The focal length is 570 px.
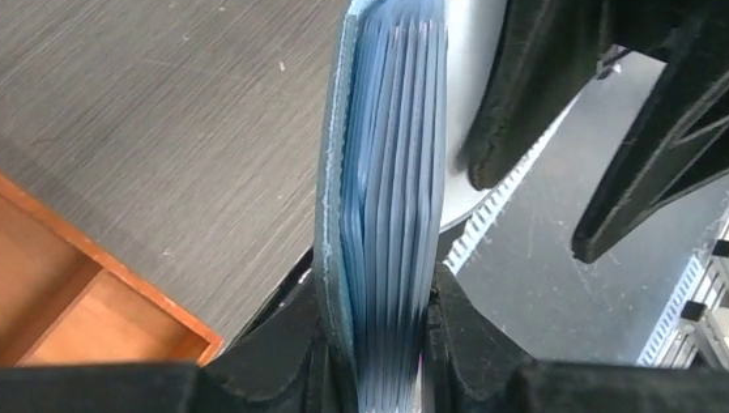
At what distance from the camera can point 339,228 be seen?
0.104 meters

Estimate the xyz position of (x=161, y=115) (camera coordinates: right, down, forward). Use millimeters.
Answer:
(-136, -61, 383)

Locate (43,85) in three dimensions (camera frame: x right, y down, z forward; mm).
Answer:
(-193, -73, 345)

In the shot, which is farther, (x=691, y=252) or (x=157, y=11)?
(x=691, y=252)

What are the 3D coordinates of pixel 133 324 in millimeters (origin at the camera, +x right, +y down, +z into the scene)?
(-153, 79, 381)

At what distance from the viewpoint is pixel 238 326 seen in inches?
16.74

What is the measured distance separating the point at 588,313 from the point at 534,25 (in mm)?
580

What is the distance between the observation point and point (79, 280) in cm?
34.2

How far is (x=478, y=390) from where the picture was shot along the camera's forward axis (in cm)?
6.7

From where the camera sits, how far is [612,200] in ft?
0.465

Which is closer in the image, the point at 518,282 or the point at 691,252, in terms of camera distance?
the point at 518,282

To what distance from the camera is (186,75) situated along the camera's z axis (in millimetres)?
389

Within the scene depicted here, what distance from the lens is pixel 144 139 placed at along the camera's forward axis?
1.240 feet

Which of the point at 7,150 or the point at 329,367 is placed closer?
the point at 329,367

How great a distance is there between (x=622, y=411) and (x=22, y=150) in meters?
0.382

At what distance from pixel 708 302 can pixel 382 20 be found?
0.882m

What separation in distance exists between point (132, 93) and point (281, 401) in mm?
350

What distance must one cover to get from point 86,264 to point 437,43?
1.039 feet

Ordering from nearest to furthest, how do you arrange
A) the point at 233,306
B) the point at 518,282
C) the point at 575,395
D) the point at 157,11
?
the point at 575,395, the point at 157,11, the point at 233,306, the point at 518,282

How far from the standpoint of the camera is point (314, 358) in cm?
9.2

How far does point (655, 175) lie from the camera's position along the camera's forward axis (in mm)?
144

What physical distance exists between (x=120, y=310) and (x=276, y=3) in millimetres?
242

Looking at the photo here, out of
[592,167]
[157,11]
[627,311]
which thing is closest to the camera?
[157,11]
